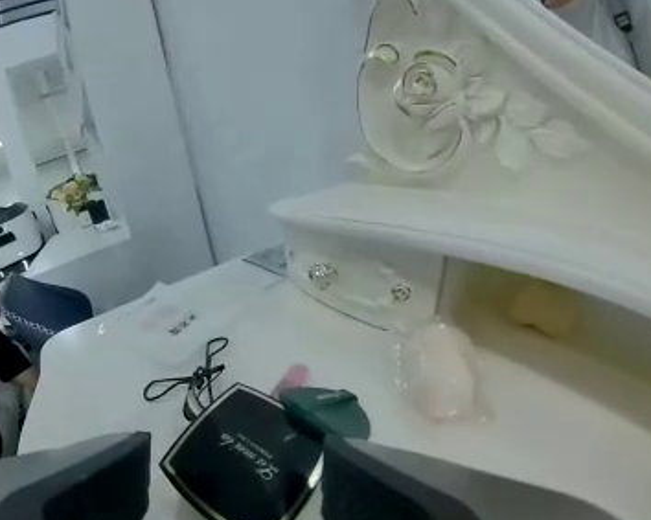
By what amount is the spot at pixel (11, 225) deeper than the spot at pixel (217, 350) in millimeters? 852
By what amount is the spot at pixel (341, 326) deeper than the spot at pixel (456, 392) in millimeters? 89
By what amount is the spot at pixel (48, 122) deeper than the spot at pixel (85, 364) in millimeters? 2066
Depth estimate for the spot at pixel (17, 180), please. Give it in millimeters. 1403
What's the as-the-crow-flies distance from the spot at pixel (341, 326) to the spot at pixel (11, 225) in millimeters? 2157
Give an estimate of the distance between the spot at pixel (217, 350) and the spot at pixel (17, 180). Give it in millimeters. 2825
